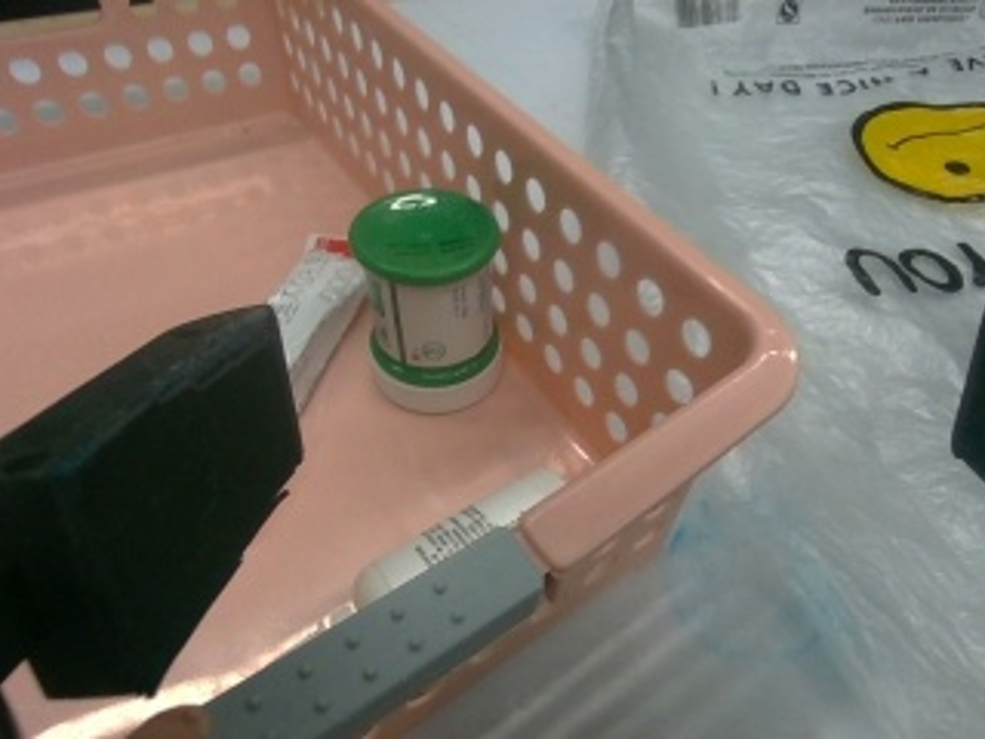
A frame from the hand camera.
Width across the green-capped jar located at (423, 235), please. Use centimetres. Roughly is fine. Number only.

3

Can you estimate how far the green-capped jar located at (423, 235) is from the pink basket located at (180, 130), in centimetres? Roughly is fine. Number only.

18

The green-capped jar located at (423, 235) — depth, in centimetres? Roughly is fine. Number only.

18

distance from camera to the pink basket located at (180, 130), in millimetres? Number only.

283

